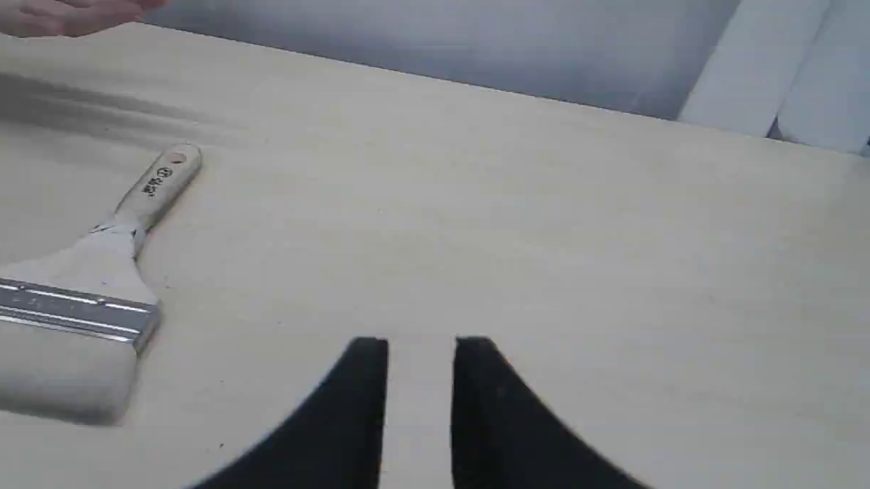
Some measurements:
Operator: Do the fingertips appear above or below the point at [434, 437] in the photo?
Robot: Above.
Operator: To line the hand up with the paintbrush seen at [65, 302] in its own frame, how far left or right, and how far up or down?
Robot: Left by 17.2 cm and down by 7.4 cm.
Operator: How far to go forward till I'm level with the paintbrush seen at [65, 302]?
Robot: 17.8 cm.
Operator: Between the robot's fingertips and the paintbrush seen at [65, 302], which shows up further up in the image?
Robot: The paintbrush seen at [65, 302].
